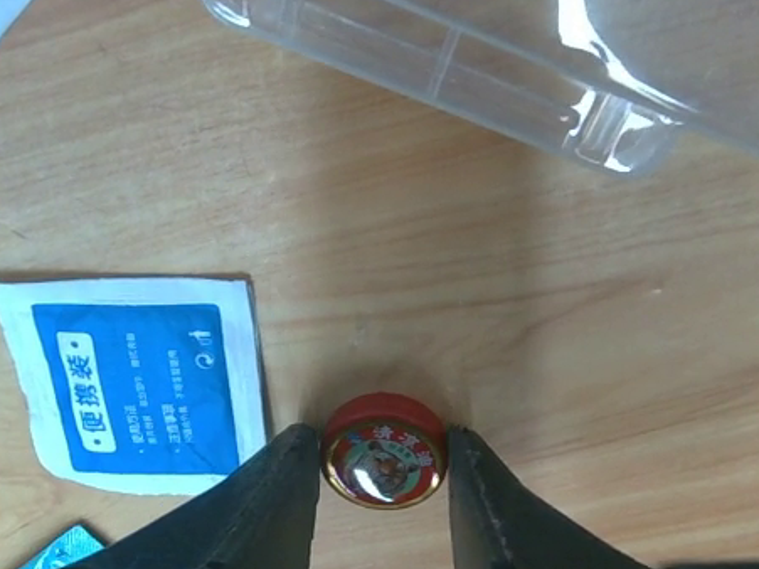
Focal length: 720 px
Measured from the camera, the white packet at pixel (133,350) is 13.9 centimeters away.
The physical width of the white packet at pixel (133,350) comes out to 4.9 centimeters.
